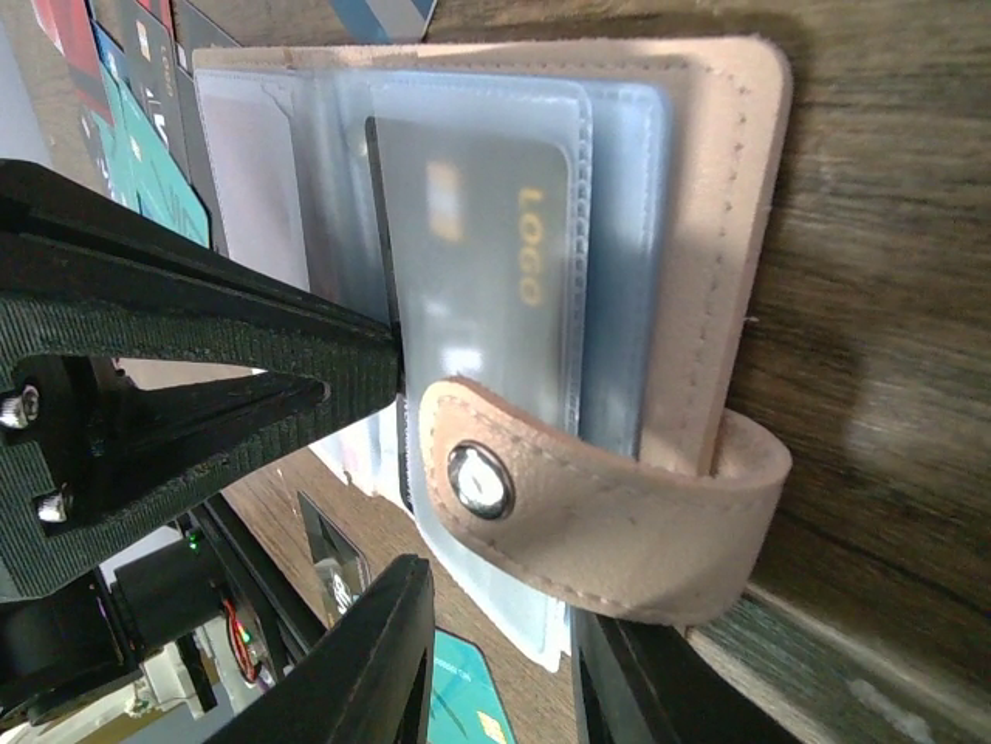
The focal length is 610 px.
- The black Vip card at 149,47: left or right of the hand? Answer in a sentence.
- To center on the black Vip card at 149,47, the arm must translate left.
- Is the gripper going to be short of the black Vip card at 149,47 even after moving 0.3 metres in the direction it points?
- no
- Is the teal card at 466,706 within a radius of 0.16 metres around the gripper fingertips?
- yes
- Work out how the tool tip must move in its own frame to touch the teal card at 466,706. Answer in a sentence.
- In the end effector's own frame, reaching the teal card at 466,706 takes a move of 0.010 metres to the left, 0.090 metres down and 0.045 metres forward.
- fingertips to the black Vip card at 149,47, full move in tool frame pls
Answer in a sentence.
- In the end effector's own frame, reaching the black Vip card at 149,47 takes a move of 0.118 metres to the left, 0.085 metres up and 0.153 metres forward.
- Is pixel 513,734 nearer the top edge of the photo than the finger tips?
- No.
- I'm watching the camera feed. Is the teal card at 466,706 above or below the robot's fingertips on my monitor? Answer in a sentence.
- The teal card at 466,706 appears below the robot's fingertips in the camera image.
